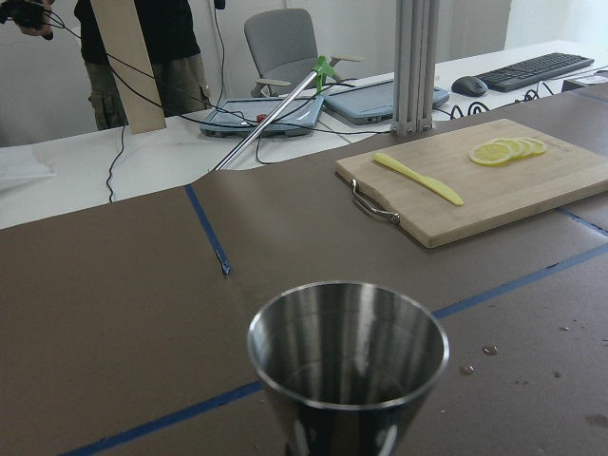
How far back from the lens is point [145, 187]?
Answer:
922 mm
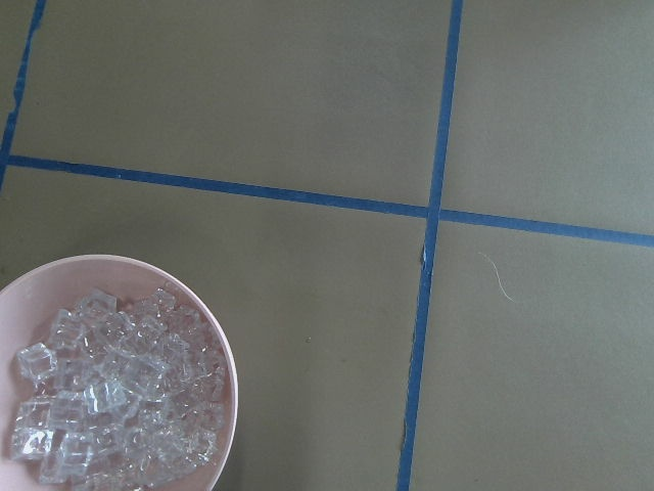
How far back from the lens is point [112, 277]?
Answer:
365 mm
